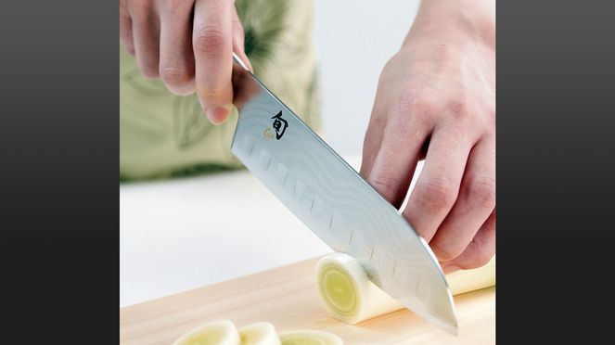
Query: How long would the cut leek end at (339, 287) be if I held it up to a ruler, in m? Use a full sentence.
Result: Measured along its longest side, the cut leek end at (339, 287) is about 0.043 m.
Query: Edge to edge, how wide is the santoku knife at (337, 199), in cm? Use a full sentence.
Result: The santoku knife at (337, 199) is roughly 4.0 cm across.
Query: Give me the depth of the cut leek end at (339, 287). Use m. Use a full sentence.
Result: Looking through the camera, the cut leek end at (339, 287) is about 0.625 m away.
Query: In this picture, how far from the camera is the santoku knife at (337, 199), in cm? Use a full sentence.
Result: The santoku knife at (337, 199) has a depth from the camera of 58.4 cm.
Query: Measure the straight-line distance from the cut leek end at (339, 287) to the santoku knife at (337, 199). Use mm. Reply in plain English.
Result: Straight-line distance, the cut leek end at (339, 287) to the santoku knife at (337, 199): 67 mm.
